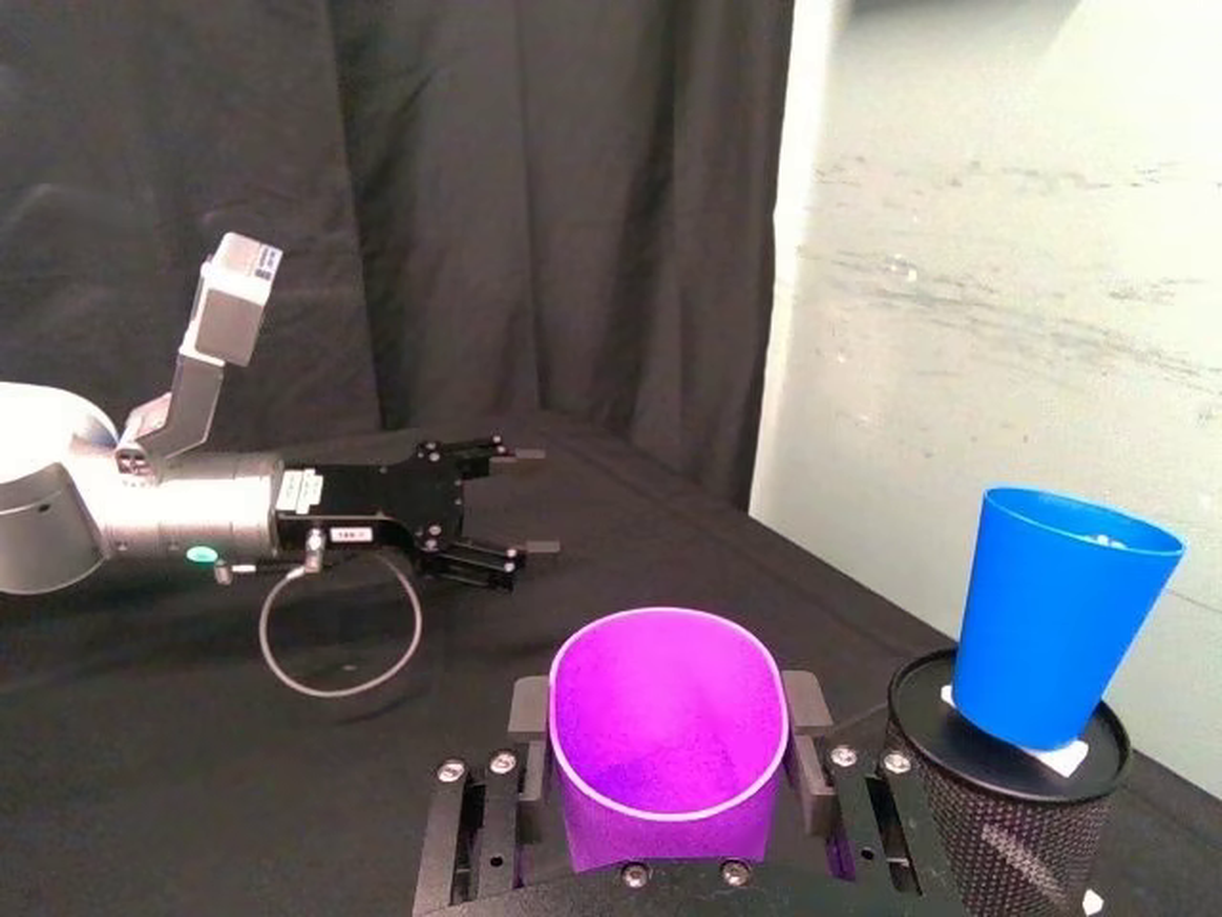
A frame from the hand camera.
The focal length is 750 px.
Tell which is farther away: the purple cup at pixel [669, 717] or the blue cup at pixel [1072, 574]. Probably the blue cup.
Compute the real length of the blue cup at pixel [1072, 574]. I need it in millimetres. I'd put the blue cup at pixel [1072, 574] at 92 mm.
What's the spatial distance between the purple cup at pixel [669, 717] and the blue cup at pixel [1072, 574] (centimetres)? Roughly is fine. ~15 cm
